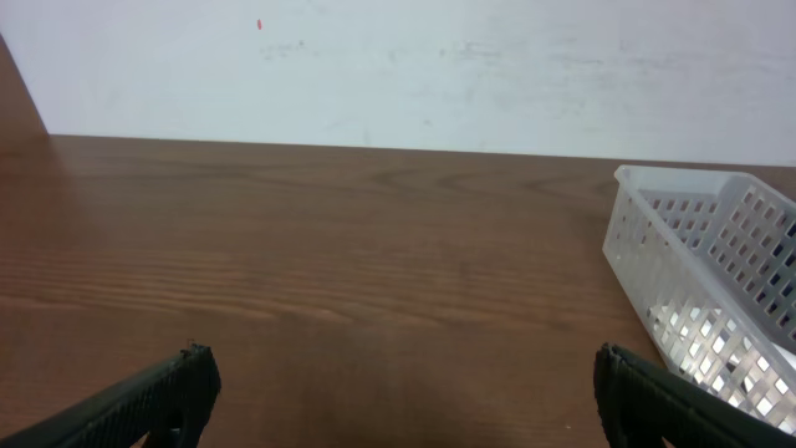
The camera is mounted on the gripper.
Relative to my fingertips, how far to the side is the white basket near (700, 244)?
A. 301 millimeters left
B. 301 millimeters right
B. 301 millimeters right
From the tips of the fingers, how far forward along the approach axis is the white basket?
A. 144 millimeters
B. 283 millimeters
C. 556 millimeters
D. 1093 millimeters
B. 283 millimeters
